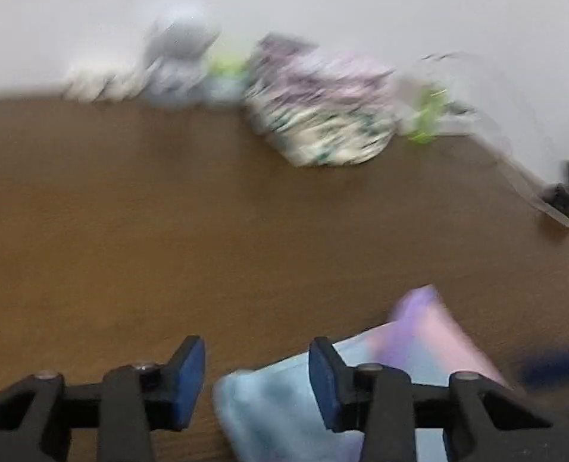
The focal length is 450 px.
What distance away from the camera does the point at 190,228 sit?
340mm

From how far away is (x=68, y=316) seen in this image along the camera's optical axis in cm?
23.7

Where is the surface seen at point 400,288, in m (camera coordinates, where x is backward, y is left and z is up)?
(-0.334, -0.090, -0.044)

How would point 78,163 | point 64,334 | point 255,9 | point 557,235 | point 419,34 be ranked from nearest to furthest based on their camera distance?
point 64,334 → point 78,163 → point 557,235 → point 255,9 → point 419,34

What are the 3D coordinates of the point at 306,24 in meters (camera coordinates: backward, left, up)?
(-0.648, -0.038, 0.326)

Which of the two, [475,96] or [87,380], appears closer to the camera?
[87,380]

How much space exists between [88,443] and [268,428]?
0.085m

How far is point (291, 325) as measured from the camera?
0.905 ft

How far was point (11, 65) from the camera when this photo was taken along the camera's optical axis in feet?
1.653

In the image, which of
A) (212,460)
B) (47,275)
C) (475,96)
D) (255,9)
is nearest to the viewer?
(212,460)

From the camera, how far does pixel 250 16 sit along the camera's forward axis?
61.0cm

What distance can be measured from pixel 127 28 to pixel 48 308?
46.5cm

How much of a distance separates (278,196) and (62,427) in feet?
1.136

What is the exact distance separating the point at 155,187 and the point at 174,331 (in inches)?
6.72

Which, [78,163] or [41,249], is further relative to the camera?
[78,163]

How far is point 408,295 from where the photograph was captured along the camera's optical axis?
1.079 feet

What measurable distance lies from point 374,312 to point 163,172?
0.767 feet

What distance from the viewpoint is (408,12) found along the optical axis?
692 millimetres

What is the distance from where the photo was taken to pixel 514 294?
1.194 ft

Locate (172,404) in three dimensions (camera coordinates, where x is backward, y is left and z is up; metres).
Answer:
(-0.098, 0.026, -0.042)

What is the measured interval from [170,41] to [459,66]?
569 mm

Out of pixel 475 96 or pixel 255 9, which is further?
pixel 475 96

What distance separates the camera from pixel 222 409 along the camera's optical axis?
0.679 feet
